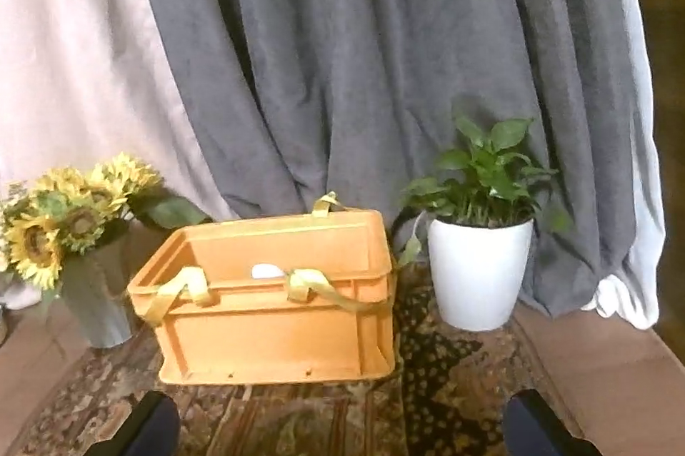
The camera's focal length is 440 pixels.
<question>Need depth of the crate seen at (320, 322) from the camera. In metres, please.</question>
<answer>0.474 metres.</answer>
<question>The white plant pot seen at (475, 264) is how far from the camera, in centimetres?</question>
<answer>51.7 centimetres.</answer>
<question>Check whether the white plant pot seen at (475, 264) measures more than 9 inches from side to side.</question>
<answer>No.</answer>
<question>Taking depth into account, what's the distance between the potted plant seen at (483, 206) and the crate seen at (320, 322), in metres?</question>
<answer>0.237 metres.</answer>
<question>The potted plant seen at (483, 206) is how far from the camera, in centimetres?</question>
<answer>51.0 centimetres.</answer>
